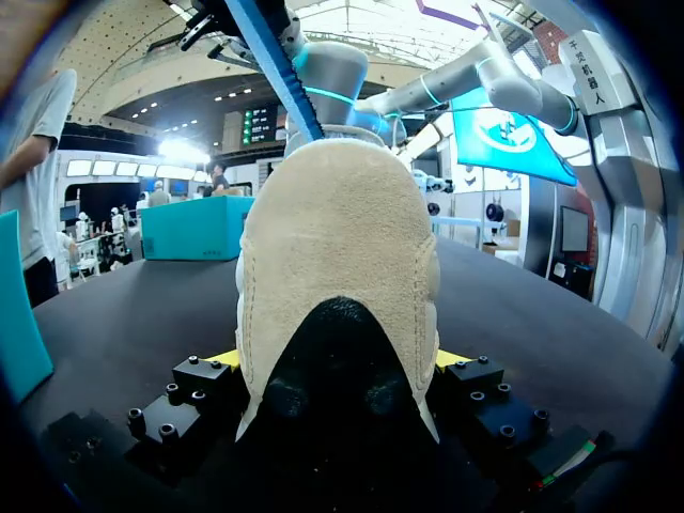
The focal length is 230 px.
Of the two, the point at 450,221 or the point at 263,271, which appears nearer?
the point at 263,271

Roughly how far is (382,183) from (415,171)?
3.207m

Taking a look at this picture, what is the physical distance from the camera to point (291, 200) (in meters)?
0.064

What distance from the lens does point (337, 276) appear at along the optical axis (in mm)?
63

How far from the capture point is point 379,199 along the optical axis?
65 mm

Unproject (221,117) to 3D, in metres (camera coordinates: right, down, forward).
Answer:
(-3.539, -4.343, 5.068)

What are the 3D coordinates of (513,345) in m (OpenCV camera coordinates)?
(0.152, 0.073, 0.144)

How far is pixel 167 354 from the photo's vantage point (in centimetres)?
13.3

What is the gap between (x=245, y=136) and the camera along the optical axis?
18.342 ft

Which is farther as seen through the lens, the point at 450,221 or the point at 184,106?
the point at 184,106

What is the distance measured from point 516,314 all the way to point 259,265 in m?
0.270

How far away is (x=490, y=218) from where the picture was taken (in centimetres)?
278.4

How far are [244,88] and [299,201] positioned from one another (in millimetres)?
6651

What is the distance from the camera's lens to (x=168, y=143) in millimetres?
4172

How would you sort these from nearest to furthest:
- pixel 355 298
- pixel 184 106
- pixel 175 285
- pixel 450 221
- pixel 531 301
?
pixel 355 298 → pixel 531 301 → pixel 175 285 → pixel 450 221 → pixel 184 106

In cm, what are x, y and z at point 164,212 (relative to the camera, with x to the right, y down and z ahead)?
(-42.5, -12.0, 41.6)

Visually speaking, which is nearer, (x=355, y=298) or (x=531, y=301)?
(x=355, y=298)

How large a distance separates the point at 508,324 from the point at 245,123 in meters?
7.416

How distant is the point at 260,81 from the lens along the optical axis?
417.0 centimetres

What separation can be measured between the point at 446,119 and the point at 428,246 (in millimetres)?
5701

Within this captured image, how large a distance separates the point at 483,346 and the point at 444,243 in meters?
0.595

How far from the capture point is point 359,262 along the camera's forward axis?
6.4 centimetres

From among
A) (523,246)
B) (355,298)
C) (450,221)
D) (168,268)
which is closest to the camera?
(355,298)
